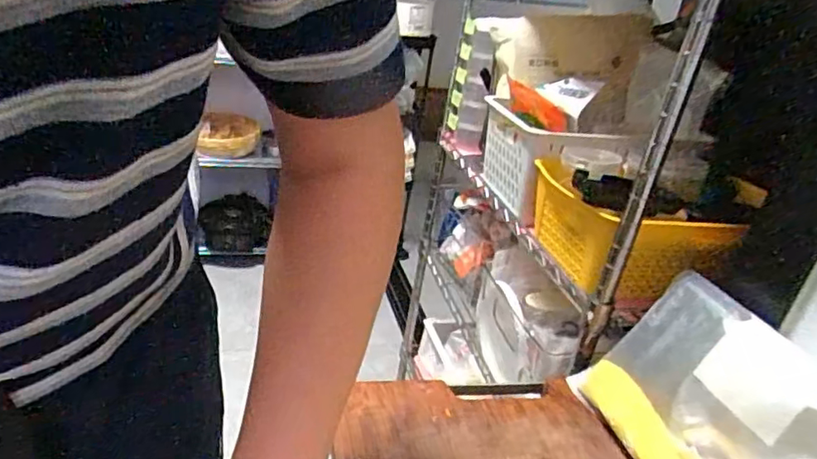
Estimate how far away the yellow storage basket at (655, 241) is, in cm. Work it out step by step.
Edges: (536, 166), (741, 239)
Actual size ≈ 24.5 cm
Size in the image = √((741 − 536)² + (239 − 166)²) = 218 px
Focal length ≈ 580 px
Distance = focal length × actual size ÷ size in the image = 580 × 24.5 ÷ 218 = 65.2 cm
